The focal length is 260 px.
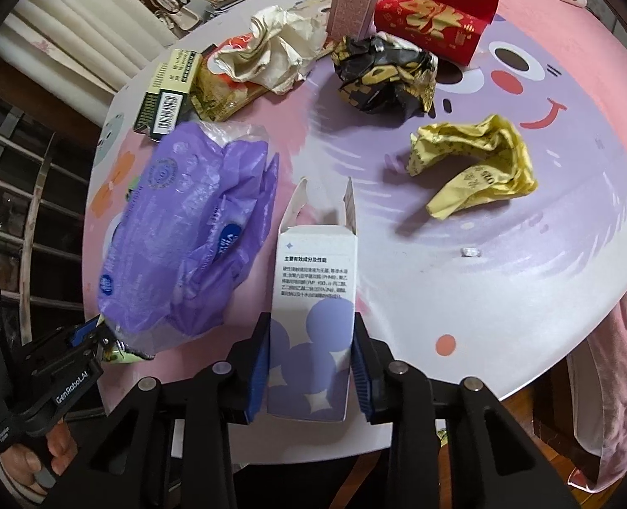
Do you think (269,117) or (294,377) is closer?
(294,377)

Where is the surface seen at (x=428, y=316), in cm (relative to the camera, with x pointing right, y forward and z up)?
(7.2, 14.7, -3.9)

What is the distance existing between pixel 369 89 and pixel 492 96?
0.401 feet

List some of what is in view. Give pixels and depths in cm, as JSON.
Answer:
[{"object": "white box", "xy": [313, 317], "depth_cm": 10.9}]

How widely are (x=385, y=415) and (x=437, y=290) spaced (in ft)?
0.339

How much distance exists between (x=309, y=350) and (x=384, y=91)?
0.174 metres

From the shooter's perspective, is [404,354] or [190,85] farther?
[190,85]

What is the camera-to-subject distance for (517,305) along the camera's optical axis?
128mm

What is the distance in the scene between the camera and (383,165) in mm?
173

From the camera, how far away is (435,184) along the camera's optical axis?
6.28 inches

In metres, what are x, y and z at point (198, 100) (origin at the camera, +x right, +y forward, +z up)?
(-0.129, 0.228, 0.172)

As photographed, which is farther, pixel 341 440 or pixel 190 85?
pixel 190 85

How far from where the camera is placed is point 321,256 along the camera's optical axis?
113 millimetres

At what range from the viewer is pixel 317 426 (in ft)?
0.501

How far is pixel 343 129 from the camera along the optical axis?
0.616 feet

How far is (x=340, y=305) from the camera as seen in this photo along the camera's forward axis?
108 mm

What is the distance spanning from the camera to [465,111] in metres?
0.160

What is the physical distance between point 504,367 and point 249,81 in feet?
1.076
